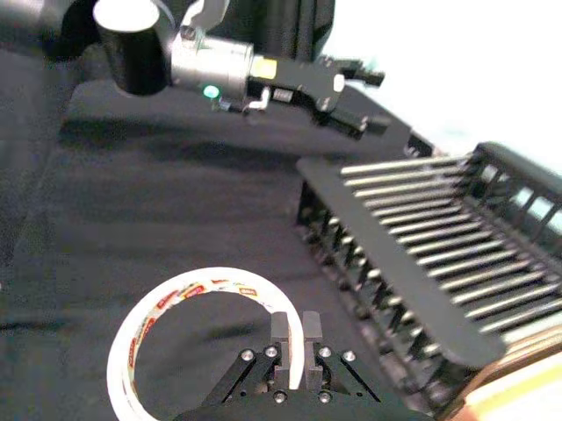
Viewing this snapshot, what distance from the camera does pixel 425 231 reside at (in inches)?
15.30

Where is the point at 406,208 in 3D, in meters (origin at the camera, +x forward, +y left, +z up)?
(0.410, -0.146, 0.009)

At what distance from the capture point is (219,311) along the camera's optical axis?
0.947 ft

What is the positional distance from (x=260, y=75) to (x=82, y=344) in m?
0.290

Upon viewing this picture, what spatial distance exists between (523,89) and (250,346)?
1.581 feet

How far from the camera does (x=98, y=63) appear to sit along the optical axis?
33.40 inches

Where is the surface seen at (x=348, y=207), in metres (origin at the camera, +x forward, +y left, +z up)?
(0.273, -0.051, 0.006)

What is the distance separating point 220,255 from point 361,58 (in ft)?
2.238

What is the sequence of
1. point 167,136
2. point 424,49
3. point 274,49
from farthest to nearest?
1. point 274,49
2. point 424,49
3. point 167,136

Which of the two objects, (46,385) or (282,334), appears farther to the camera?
(46,385)

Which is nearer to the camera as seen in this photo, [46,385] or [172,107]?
[46,385]

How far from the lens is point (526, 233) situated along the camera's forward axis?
0.378 m

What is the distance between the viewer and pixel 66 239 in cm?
34.3

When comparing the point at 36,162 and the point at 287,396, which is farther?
the point at 36,162

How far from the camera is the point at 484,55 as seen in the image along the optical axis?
0.510 m

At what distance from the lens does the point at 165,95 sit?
2.260ft

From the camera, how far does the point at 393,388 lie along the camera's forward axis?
9.62 inches

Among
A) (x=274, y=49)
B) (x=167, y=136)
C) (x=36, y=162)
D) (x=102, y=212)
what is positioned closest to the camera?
(x=102, y=212)

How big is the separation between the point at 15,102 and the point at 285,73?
76.2 centimetres

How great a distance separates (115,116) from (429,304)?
582 mm

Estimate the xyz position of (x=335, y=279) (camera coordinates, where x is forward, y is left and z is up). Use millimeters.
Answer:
(319, -49, -59)

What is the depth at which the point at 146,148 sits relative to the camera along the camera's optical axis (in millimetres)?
505

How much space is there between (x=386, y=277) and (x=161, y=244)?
22.9 centimetres
